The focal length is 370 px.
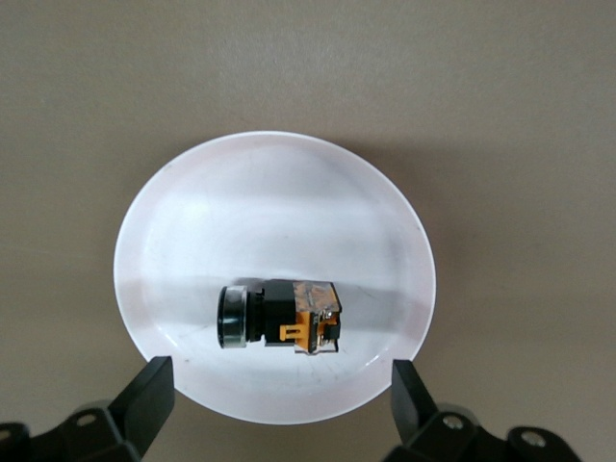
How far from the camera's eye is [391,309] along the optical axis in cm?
23.3

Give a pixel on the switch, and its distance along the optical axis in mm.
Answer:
(280, 316), 199 mm

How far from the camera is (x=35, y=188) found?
22.3cm

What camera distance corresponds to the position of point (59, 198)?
22.5 centimetres

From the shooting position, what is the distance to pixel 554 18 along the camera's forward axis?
0.184 metres

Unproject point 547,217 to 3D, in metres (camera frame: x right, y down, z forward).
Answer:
(0.137, -0.009, 0.214)

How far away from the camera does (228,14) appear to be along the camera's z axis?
0.623ft

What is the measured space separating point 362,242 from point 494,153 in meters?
0.088

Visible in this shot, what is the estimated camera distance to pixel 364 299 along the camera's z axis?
0.234m

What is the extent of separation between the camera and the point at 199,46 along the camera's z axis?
0.640 feet

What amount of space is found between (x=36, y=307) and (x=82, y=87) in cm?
15.0

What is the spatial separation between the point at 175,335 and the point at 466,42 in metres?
0.242

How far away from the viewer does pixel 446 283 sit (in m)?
0.230

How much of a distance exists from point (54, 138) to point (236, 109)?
0.109 m

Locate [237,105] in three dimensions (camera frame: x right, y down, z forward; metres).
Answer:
(-0.040, -0.070, 0.203)

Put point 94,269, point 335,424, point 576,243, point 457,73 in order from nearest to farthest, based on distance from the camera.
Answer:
1. point 457,73
2. point 576,243
3. point 94,269
4. point 335,424

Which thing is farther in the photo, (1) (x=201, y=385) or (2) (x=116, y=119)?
(1) (x=201, y=385)

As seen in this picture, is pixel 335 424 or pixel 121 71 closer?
pixel 121 71
